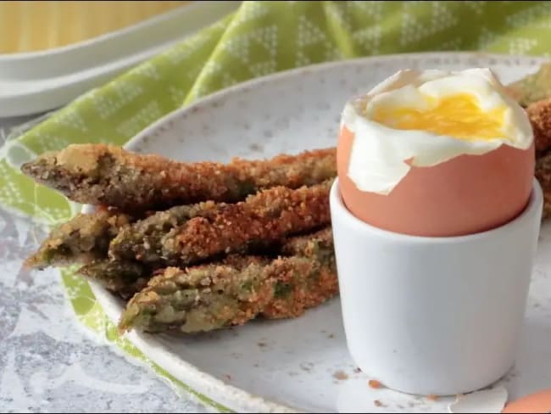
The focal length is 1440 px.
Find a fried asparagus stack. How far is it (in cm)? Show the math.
Position in the image: (195, 233)
Opposite edges: (22, 170), (332, 251)
Size in pixels = sqrt((332 - 22)^2 + (251 - 170)^2) = 320 px
Physical size ≈ 8.1 cm
Distance from the camera = focal length * physical size / size in pixels = 1440 * 8.1 / 320 = 36.5 cm
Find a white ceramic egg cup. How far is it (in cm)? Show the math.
Position in the image: (433, 300)
Opposite edges: (342, 304), (526, 295)
Size in pixels = sqrt((526 - 342)^2 + (304 - 295)^2) = 184 px
Physical size ≈ 4.3 cm
Distance from the camera = focal length * physical size / size in pixels = 1440 * 4.3 / 184 = 33.7 cm
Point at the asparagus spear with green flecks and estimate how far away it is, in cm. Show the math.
Position in the image: (169, 175)
Opposite edges: (24, 172), (334, 175)
Size in pixels = sqrt((334 - 24)^2 + (175 - 172)^2) = 310 px
Physical size ≈ 8.0 cm
Distance from the camera = focal length * physical size / size in pixels = 1440 * 8.0 / 310 = 37.2 cm
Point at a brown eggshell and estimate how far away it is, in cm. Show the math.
Position in the image: (445, 193)
Opposite edges: (343, 199), (530, 187)
Size in pixels = sqrt((530 - 343)^2 + (199 - 187)^2) = 187 px
Physical size ≈ 4.1 cm
Distance from the camera = focal length * physical size / size in pixels = 1440 * 4.1 / 187 = 31.6 cm
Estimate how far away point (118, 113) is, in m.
0.499
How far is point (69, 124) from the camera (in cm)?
48.5
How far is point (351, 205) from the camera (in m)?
0.332
